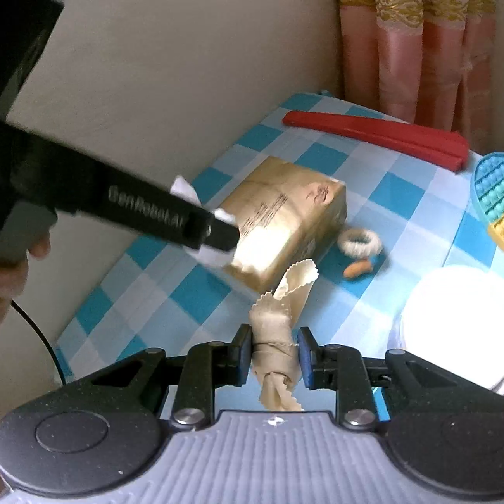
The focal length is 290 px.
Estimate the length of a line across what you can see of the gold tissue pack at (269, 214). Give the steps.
Real span ≈ 10.4 cm
Edges: (238, 186), (318, 259)
Span in pixels = sqrt((318 - 238)^2 + (259 - 186)^2) = 108 px
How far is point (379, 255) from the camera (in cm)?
27.6
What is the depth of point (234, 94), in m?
0.347
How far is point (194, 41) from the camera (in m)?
0.249
